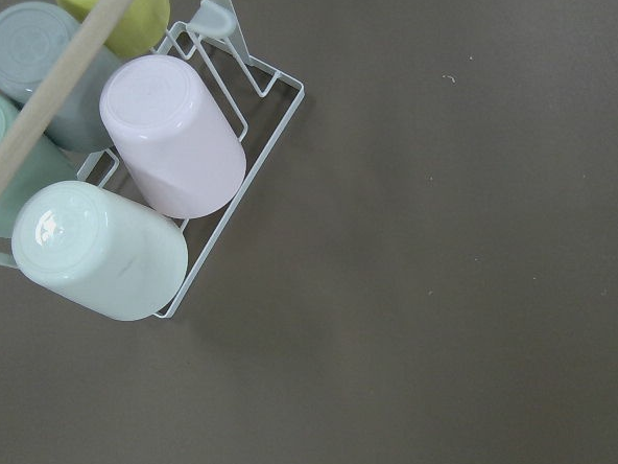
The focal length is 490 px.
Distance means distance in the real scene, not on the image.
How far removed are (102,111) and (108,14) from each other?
5.2 cm

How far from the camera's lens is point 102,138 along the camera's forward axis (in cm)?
31.8

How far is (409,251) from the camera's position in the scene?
387mm

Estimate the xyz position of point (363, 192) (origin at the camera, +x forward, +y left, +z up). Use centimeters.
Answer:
(39.8, -4.5, 3.2)

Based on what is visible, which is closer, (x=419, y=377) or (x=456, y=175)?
(x=419, y=377)

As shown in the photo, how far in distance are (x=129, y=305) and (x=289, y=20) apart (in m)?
0.28

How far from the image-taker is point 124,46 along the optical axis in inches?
13.06

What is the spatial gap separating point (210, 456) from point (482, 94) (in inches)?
14.29

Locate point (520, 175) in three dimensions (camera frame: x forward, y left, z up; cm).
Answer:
(39.5, -17.2, 4.6)

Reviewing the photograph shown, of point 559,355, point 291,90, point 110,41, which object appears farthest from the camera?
point 291,90

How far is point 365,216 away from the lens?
0.39m

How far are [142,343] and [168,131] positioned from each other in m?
0.20

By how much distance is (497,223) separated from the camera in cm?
38.9

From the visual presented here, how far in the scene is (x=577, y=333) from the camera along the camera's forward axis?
1.215ft

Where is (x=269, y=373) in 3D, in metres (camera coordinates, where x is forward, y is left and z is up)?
(0.374, 0.030, -0.110)

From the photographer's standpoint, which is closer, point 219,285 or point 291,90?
point 219,285

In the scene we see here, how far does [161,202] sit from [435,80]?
0.25m

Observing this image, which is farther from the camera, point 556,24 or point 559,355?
point 556,24

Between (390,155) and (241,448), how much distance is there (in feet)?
0.85

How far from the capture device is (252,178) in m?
0.40

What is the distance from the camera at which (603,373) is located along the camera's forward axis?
36.4 cm

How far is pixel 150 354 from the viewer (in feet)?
1.25

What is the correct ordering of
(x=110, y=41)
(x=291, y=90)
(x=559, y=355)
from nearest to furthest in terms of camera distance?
1. (x=110, y=41)
2. (x=559, y=355)
3. (x=291, y=90)
